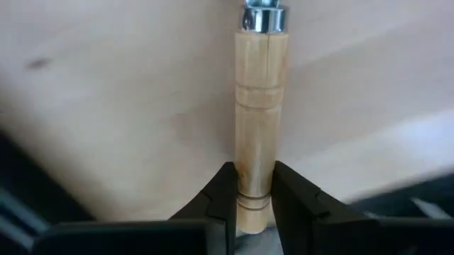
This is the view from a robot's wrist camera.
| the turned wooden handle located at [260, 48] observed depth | 7 cm |
